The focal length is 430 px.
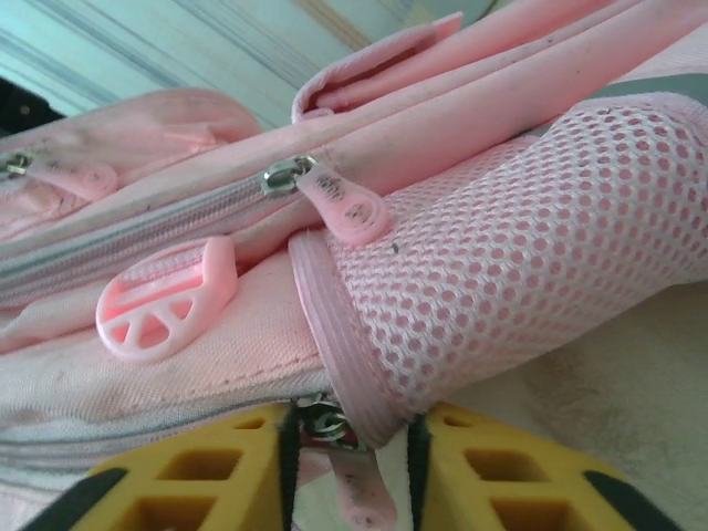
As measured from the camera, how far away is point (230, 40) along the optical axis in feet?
2.203

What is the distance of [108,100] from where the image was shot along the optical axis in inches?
25.79

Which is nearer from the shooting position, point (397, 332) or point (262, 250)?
point (397, 332)

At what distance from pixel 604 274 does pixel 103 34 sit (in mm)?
760

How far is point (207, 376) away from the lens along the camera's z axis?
90 millimetres

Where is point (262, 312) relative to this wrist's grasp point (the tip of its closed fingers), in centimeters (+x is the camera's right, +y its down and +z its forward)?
(-2.2, -2.5, 0.3)

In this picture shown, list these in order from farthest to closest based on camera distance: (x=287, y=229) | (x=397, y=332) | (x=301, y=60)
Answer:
(x=301, y=60) > (x=287, y=229) > (x=397, y=332)

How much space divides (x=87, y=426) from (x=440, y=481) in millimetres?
79

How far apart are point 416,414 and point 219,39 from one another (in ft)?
2.397

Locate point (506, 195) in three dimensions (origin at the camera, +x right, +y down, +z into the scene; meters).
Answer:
(0.031, -0.014, 0.088)

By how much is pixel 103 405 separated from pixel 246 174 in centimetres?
6.3

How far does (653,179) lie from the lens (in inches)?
3.28

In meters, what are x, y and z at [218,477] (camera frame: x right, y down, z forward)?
(-0.023, 0.036, 0.073)

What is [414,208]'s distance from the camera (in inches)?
4.06

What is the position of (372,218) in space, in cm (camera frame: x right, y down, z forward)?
(0.4, -1.0, 9.5)

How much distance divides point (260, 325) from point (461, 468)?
0.050m

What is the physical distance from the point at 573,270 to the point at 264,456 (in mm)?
64

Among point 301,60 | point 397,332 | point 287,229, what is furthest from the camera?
point 301,60

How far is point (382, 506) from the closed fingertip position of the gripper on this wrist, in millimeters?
18

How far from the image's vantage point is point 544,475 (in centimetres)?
6.3

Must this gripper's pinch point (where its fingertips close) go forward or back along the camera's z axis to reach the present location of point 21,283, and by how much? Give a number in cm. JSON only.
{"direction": "forward", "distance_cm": 2.7}

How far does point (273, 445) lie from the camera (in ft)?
0.233

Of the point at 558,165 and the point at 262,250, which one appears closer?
the point at 558,165

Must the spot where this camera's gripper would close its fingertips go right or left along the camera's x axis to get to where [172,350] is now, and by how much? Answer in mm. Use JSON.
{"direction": "left", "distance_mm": 42}

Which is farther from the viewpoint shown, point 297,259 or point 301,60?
point 301,60

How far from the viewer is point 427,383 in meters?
0.080

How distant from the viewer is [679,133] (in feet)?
0.277
